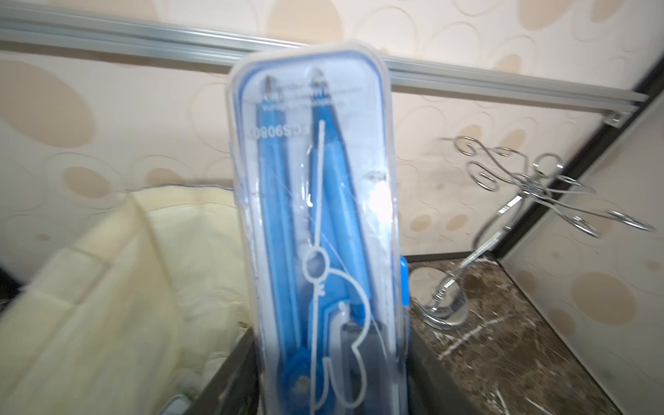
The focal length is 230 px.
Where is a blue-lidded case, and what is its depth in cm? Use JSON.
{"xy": [312, 147], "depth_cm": 6.6}
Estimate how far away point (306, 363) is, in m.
0.067
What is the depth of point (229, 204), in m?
0.283
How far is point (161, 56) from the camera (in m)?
0.265
